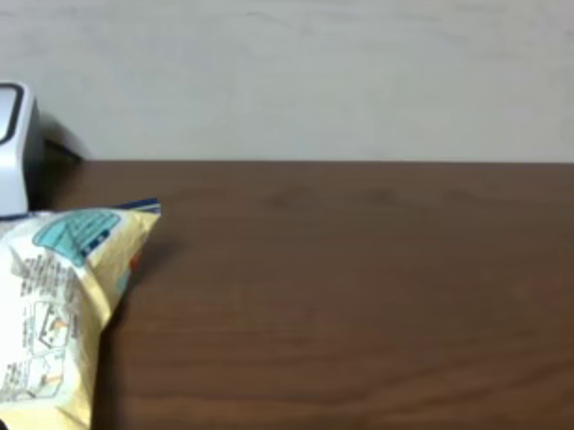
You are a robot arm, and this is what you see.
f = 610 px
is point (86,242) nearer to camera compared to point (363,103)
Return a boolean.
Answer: True
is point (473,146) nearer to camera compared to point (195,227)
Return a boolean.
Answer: False
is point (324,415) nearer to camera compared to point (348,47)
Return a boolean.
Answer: True
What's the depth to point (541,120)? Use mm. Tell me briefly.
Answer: 604 millimetres or so.
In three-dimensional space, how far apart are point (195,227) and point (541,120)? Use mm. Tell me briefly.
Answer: approx 362 millimetres
